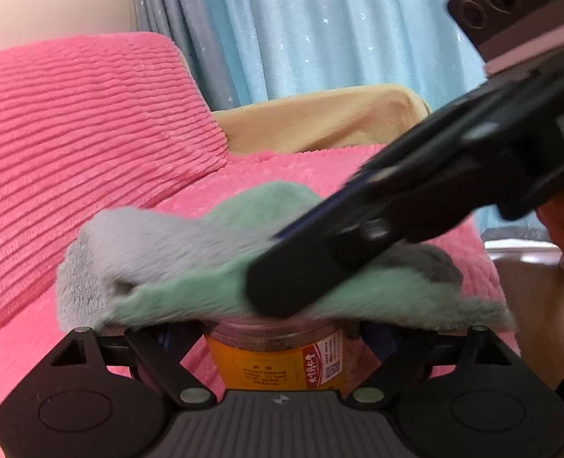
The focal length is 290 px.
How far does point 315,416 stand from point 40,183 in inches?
19.35

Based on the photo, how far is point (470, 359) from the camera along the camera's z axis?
0.064 m

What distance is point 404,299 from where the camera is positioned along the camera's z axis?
8.5cm

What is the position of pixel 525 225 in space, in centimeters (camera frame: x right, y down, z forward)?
(90.1, -2.2, 81.4)

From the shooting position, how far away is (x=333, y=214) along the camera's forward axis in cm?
7.5

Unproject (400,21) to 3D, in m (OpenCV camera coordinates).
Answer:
(0.329, -0.585, 0.623)

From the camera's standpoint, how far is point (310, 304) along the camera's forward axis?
8.0cm

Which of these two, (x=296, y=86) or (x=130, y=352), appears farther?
(x=296, y=86)

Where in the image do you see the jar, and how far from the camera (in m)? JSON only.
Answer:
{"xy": [282, 362], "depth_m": 0.097}

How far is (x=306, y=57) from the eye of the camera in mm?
705

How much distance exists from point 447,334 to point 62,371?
0.122 meters

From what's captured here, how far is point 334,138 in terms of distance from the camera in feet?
2.354

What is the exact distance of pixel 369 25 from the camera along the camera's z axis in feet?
2.100

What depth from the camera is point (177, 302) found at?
3.49 inches

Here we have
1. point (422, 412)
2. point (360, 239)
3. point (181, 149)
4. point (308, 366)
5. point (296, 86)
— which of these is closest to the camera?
point (422, 412)

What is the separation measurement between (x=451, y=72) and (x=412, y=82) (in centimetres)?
12.3

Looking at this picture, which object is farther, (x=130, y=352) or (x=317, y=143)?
(x=317, y=143)

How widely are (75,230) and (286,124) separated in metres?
0.570
